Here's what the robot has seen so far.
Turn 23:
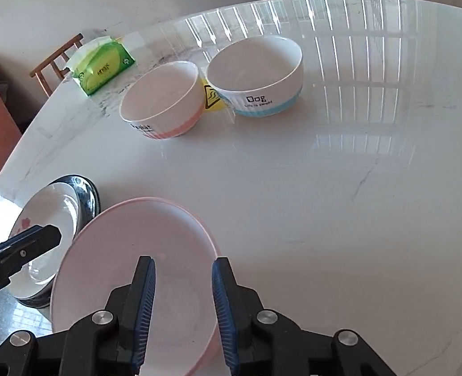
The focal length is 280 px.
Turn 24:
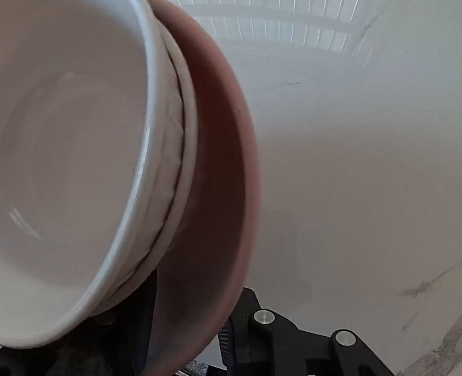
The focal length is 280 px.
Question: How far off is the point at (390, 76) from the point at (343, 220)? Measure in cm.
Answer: 10.4 cm

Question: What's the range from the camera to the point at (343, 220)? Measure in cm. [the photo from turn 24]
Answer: 14.5 cm

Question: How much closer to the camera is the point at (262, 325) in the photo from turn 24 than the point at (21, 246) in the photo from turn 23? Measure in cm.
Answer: 7.8 cm

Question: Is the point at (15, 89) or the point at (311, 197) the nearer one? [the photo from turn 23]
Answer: The point at (311, 197)

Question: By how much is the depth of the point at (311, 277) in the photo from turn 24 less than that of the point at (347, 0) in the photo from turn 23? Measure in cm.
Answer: 28.2 cm

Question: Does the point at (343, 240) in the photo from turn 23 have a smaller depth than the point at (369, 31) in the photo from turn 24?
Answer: No

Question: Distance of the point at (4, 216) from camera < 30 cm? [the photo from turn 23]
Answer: No

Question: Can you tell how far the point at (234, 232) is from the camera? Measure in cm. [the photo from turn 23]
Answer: 25.7 cm

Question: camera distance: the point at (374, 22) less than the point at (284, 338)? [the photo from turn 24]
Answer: No

